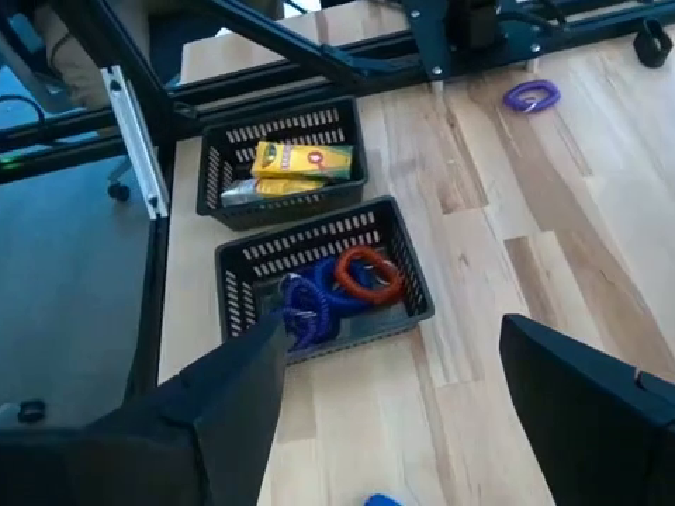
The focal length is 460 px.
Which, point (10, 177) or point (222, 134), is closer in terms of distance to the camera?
point (222, 134)

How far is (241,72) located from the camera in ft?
1.826

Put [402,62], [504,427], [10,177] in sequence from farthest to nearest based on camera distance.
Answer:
[10,177]
[402,62]
[504,427]

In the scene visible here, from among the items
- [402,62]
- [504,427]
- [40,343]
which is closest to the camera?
[504,427]

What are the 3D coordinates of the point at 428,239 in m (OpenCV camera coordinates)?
(0.083, -0.012, 0.411)

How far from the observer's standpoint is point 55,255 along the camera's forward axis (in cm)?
166.1

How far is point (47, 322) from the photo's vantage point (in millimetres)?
1516

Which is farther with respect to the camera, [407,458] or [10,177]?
[10,177]

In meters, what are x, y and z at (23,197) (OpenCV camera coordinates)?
(-1.251, -0.221, 1.861)

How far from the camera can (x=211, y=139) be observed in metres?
0.464

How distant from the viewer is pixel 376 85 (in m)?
0.516

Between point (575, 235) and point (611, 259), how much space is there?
3.4 cm

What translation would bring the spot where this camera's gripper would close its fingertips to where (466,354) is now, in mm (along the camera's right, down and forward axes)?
(86, 61, 244)

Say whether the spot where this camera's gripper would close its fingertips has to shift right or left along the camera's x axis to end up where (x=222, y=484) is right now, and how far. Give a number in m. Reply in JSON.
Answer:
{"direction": "left", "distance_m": 0.033}

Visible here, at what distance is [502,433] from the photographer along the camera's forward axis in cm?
32.0

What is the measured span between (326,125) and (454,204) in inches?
6.17

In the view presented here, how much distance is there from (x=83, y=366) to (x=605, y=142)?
1.487 m

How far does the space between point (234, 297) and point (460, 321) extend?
186 mm

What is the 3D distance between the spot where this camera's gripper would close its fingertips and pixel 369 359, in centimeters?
26.8

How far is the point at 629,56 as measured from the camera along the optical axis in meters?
0.472

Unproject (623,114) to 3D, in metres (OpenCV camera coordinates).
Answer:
(0.285, -0.138, 0.436)

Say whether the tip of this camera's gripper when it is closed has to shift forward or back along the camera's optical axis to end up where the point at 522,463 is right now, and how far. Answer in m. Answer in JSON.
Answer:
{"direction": "forward", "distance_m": 0.199}

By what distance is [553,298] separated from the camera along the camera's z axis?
1.182ft

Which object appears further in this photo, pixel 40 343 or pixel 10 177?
pixel 40 343

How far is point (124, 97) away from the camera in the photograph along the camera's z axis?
1.519ft

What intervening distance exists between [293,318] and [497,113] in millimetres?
301

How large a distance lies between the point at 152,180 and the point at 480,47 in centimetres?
37.9
